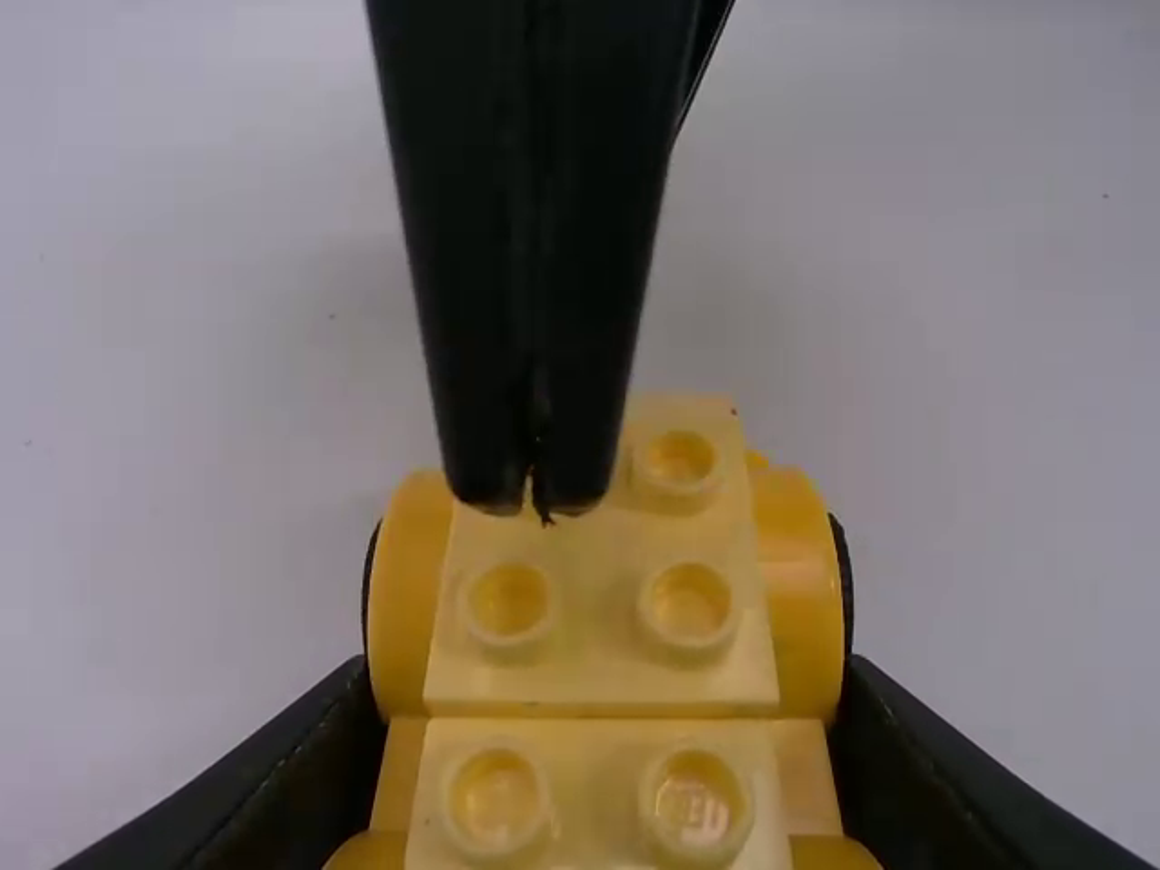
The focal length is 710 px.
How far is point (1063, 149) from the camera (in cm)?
19.6
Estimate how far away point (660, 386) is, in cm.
14.2
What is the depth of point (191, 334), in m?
0.15
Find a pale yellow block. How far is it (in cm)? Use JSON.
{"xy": [553, 626], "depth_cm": 6.4}
